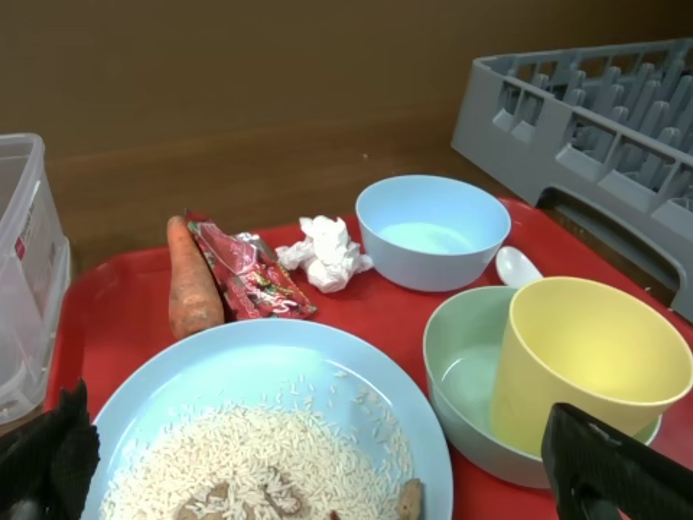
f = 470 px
Could you tell me how far apart point column 638, row 334 and point column 9, row 244 really are?
a: 539 mm
b: 322 mm
b
How much greater is the camera distance to point column 321, row 231 than to point column 663, row 380?
a: 33 mm
b: 135 mm
c: 66 mm
b
Let me know the depth of point column 172, row 465.
a: 236 mm
b: 56 mm
c: 115 mm
d: 485 mm
a
Report the depth value at point column 9, row 244.
a: 236 mm
b: 157 mm
c: 354 mm
d: 104 mm
a
I'd like the distance from the camera to point column 686, row 356.
a: 339 mm
b: 209 mm
b
How far does the camera sit from point column 638, row 334?
a: 233 mm
b: 356 mm
c: 543 mm
d: 153 mm
a
